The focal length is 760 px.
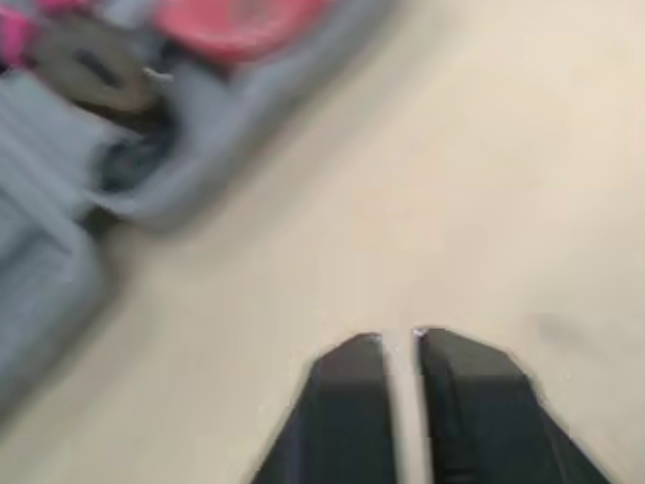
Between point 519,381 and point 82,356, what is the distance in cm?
16.2

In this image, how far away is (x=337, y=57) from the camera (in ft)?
0.76

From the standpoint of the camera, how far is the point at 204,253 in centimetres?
21.8

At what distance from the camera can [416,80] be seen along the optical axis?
0.23 meters

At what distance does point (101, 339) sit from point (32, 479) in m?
0.04

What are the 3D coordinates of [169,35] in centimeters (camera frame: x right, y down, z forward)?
(-4.7, -6.3, 24.1)

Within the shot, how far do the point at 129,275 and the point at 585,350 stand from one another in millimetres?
125

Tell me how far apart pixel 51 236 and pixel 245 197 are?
55 mm

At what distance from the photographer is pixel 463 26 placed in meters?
0.23

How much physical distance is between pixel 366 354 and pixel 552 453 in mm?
24

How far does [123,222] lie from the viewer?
0.747 feet

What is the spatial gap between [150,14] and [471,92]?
0.11m

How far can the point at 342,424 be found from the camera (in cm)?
7.2

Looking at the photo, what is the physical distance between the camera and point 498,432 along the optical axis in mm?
71

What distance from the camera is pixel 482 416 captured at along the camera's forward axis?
72 mm

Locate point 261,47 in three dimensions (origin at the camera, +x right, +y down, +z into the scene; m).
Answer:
(-0.017, -0.055, 0.223)

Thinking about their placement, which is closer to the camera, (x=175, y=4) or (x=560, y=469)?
(x=560, y=469)

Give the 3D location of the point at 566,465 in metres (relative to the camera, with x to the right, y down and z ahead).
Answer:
(0.022, 0.020, 0.068)

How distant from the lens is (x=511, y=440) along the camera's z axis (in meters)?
0.07

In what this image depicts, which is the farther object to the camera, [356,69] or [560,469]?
[356,69]
